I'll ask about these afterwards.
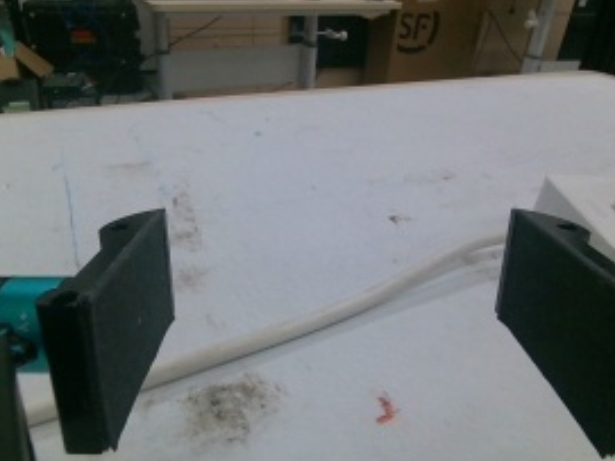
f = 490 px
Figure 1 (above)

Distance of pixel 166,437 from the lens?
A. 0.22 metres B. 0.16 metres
B
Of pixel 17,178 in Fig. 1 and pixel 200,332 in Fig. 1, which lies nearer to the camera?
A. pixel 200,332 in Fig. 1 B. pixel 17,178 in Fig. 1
A
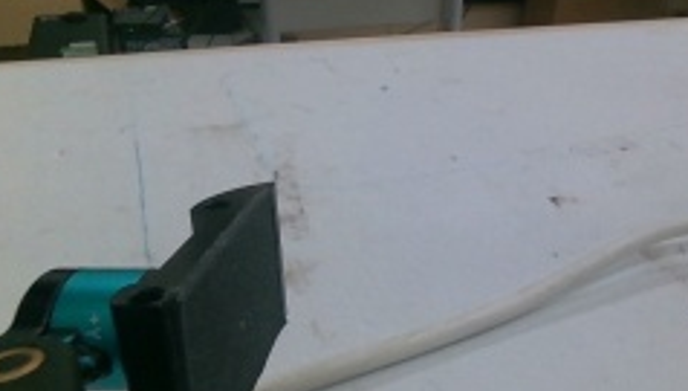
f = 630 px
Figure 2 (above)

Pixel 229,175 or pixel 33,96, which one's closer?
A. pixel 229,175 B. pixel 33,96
A
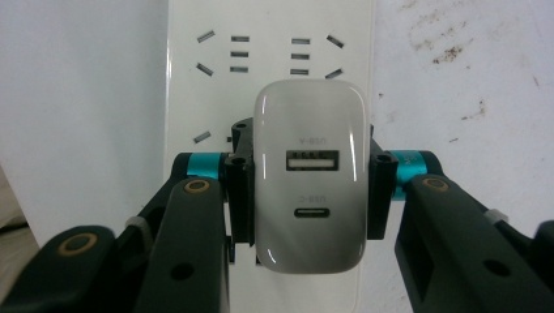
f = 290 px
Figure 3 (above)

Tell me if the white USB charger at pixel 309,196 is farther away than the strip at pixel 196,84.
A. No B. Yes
A
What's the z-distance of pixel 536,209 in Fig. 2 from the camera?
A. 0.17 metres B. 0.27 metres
B
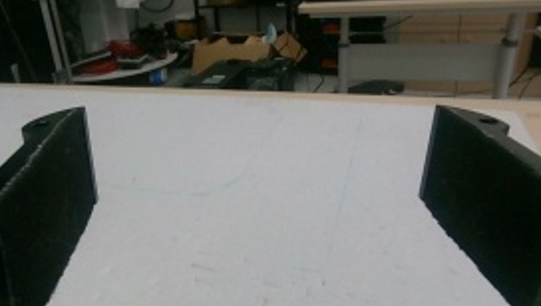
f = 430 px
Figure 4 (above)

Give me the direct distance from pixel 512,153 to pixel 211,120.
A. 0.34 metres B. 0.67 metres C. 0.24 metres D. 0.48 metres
A
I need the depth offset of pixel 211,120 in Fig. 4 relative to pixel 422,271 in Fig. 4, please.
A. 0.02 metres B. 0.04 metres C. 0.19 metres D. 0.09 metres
C
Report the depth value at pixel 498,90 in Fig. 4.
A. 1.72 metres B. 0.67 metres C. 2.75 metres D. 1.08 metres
A
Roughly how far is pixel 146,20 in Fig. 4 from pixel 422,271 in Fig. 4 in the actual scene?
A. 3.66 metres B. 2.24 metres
A
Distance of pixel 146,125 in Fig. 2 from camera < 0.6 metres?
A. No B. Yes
B
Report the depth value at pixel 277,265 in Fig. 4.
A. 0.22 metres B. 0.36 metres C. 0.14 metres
A
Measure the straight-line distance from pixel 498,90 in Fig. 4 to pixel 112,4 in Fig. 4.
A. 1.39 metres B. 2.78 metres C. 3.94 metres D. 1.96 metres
B
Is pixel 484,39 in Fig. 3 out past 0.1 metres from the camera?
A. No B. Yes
B
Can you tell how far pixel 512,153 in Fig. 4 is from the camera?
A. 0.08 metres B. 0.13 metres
A
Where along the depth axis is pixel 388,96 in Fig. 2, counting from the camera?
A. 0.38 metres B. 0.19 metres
A
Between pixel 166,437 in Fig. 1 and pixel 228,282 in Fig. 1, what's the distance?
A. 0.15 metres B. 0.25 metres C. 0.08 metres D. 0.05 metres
C
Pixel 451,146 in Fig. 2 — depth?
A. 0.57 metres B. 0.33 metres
B
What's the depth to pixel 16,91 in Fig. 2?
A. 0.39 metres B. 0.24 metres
A
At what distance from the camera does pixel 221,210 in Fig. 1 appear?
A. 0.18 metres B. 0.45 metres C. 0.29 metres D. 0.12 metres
C
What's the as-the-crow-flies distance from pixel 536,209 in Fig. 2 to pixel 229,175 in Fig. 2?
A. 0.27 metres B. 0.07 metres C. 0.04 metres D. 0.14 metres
D
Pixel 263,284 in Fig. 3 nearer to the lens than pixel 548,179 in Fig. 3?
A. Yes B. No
A
